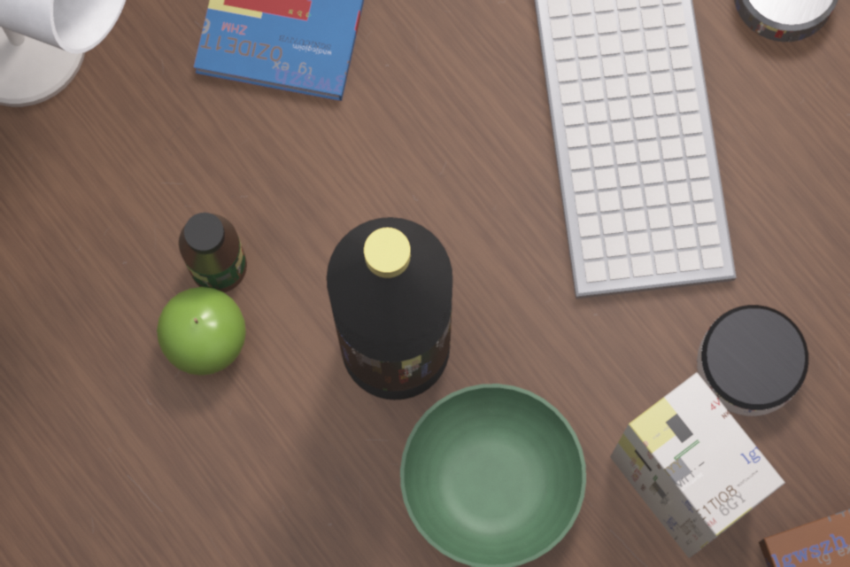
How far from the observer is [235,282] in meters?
1.624

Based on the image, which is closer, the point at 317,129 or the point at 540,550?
the point at 540,550

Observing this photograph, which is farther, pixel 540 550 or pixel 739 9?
pixel 739 9

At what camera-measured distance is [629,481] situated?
1593mm

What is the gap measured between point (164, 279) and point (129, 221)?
5.8cm

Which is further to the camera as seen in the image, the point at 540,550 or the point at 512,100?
the point at 512,100

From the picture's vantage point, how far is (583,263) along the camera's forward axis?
5.333 ft

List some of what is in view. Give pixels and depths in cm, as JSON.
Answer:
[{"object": "bottle", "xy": [391, 306], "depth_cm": 136.2}, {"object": "can", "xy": [753, 360], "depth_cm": 158.5}]

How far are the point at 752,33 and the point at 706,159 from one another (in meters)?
0.125

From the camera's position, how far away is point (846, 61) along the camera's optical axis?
5.511 feet

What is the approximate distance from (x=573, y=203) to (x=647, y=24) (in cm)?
16.6

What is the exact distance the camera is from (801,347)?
62.49 inches

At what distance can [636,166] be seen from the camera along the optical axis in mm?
1641

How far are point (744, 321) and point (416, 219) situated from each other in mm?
278

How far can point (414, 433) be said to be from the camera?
1574 millimetres

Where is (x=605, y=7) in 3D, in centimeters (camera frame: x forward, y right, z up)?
(167.4, 15.0, 22.9)

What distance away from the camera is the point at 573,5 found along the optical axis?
1.674 m

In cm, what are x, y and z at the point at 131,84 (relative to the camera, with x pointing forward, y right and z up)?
(167.7, -24.4, 16.6)
